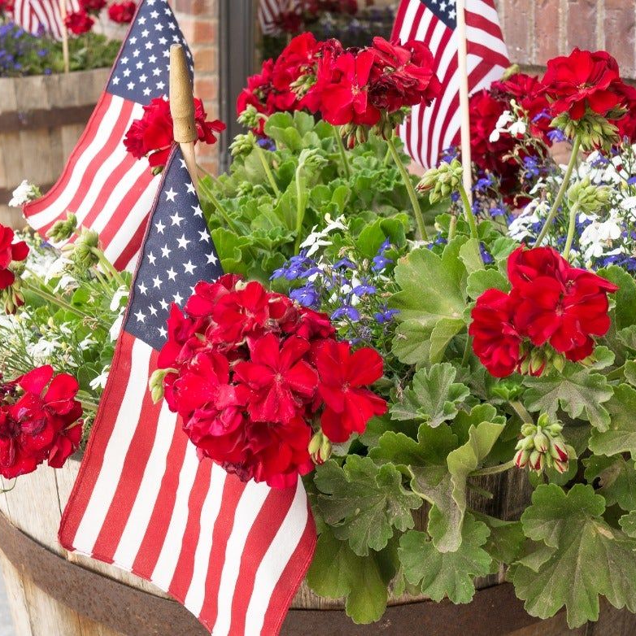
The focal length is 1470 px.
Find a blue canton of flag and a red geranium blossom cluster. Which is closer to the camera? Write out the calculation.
Blue canton of flag: at (172, 256), depth ≈ 77.4 cm
Red geranium blossom cluster: at (263, 380), depth ≈ 68.0 cm
Comparison: 68.0 < 77.4
Answer: red geranium blossom cluster
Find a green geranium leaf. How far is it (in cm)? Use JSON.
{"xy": [579, 559], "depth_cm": 77.7}
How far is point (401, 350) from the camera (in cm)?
80.8
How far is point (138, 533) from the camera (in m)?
0.785
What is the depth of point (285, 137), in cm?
115.2
